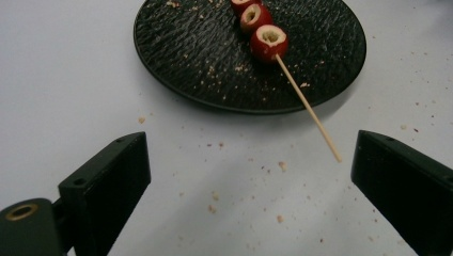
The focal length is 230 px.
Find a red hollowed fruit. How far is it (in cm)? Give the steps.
Position in the image: (269, 38)
Edge pixels: (250, 43), (287, 43)
Size in the image = 287 - 250 = 37 px
Real size ≈ 3.1 cm
Depth = focal length × real size / size in the image = 230 × 3.1 / 37 = 19.3 cm
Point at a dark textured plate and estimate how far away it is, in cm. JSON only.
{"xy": [192, 44], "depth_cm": 20.9}
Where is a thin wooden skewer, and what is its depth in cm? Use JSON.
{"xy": [323, 130], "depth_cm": 17.3}
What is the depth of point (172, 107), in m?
0.187
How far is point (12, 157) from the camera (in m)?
0.160
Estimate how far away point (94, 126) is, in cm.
17.5
